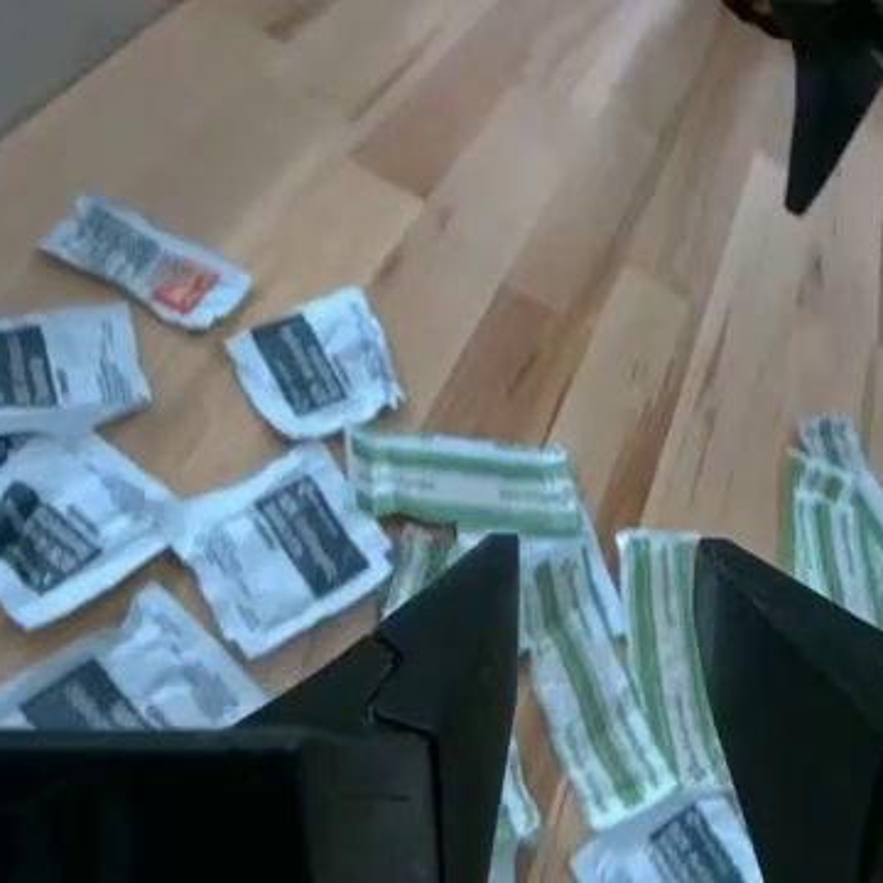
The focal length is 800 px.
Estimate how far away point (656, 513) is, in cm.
30.2
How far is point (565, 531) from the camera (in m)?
0.280
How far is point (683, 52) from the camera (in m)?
0.481
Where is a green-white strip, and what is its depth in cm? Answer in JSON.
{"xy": [653, 553], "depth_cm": 28.9}
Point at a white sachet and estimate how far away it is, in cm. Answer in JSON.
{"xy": [38, 371], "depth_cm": 23.5}
